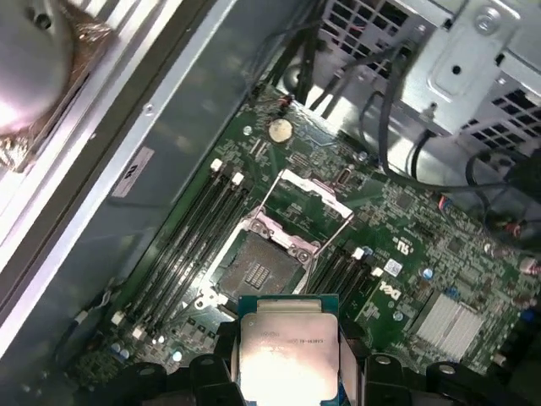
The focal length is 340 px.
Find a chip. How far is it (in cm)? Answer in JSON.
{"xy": [262, 270], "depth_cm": 28.4}
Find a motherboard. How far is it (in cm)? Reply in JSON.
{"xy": [290, 209], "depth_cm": 28.8}
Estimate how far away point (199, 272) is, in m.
0.286
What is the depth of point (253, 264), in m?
0.284
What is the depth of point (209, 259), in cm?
28.6
